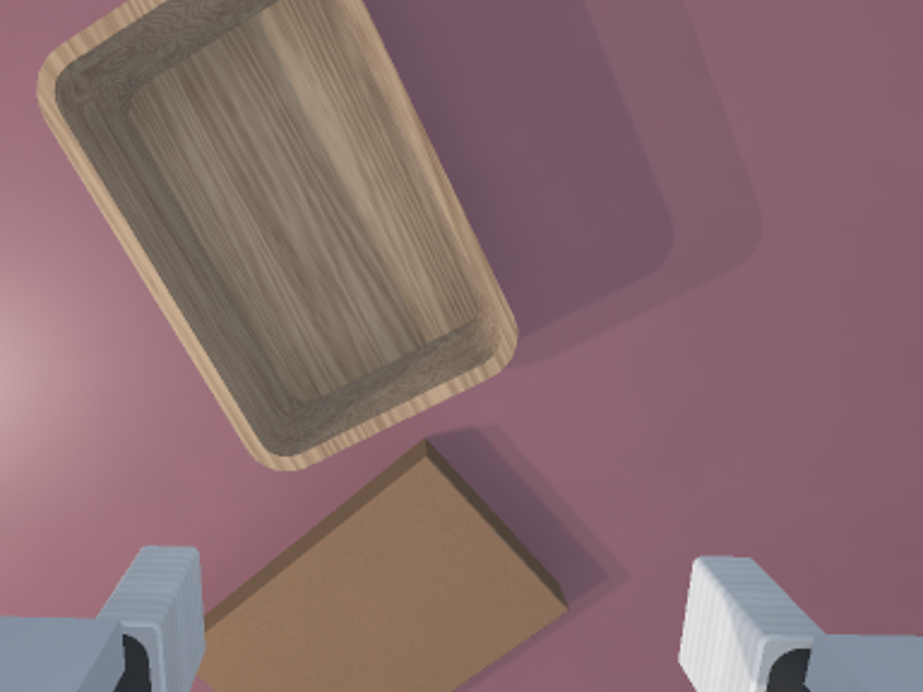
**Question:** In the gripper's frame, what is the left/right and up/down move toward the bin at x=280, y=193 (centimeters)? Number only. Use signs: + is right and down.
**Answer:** (-6.2, -5.8)

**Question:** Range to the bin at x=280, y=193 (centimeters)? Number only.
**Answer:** 37.8

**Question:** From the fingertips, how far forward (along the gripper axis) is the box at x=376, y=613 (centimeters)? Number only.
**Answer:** 26.6

